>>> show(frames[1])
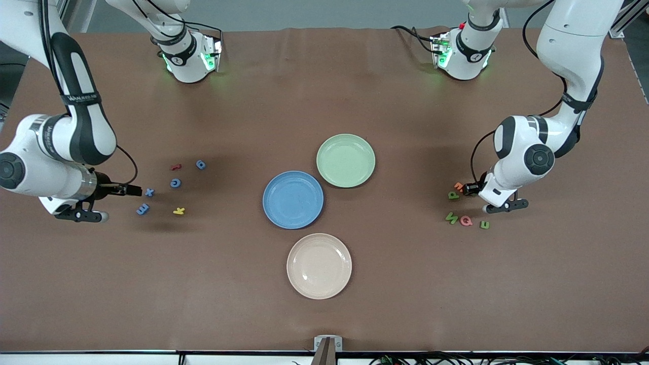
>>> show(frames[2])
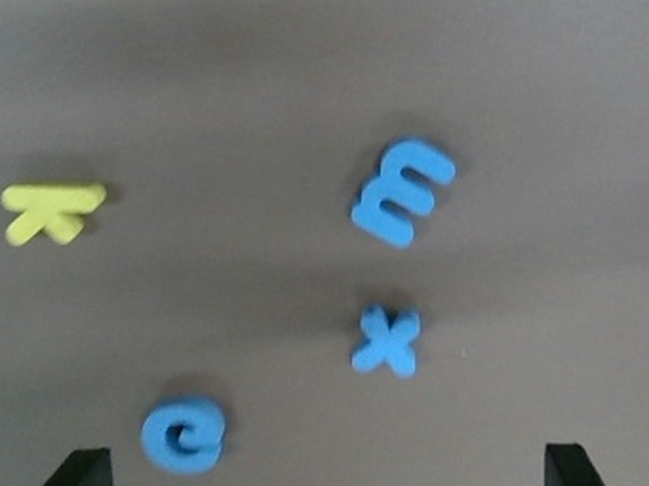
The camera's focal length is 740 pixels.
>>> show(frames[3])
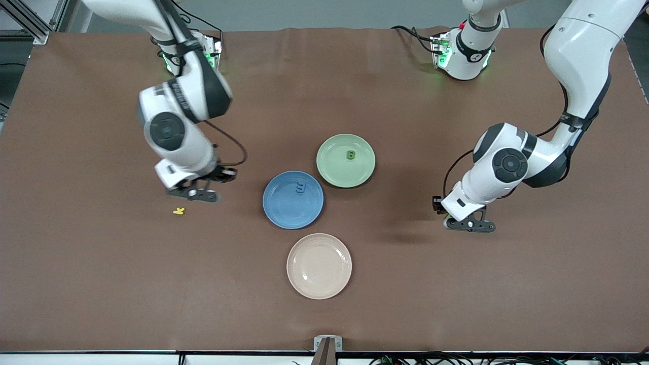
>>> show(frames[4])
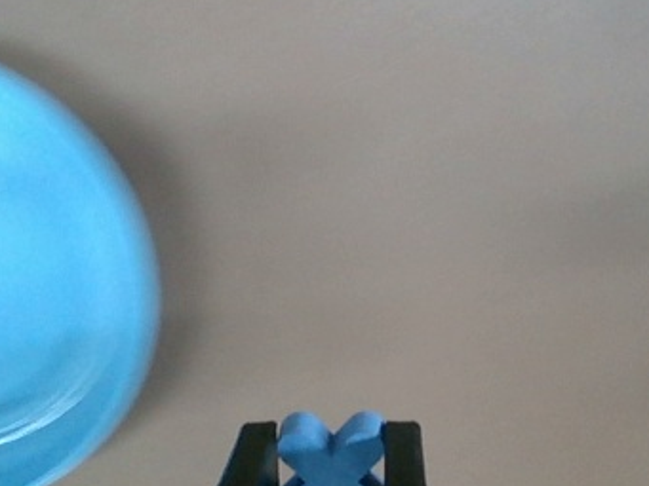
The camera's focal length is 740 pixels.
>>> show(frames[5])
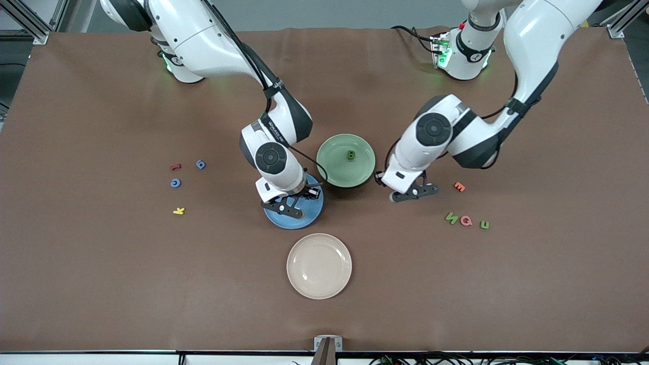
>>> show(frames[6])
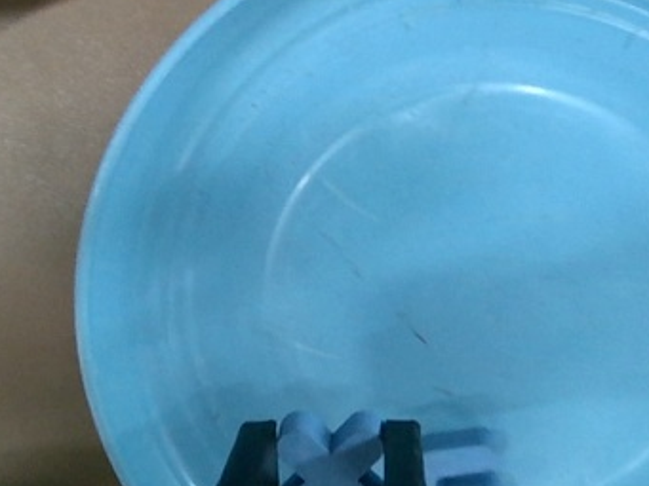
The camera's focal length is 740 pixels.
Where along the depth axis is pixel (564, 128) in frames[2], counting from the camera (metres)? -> 0.250 metres
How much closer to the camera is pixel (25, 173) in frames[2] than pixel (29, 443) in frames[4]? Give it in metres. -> 0.062 metres
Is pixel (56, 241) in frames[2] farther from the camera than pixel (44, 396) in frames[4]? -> no
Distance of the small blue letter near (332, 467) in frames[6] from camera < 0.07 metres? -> no
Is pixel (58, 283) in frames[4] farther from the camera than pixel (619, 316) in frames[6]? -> yes
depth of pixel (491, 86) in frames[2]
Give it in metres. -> 0.246 metres
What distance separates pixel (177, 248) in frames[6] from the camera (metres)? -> 0.189 metres
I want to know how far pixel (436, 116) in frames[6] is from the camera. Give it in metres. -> 0.176 metres
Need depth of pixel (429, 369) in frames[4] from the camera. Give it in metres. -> 0.344 metres
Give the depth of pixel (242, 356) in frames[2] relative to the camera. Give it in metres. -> 0.293 metres
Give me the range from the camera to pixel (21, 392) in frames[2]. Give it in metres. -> 0.305 metres
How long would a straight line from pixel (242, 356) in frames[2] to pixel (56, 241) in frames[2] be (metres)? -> 0.082 metres
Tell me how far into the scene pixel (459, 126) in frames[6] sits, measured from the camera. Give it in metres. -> 0.176 metres
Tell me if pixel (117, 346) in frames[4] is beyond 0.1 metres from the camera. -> yes
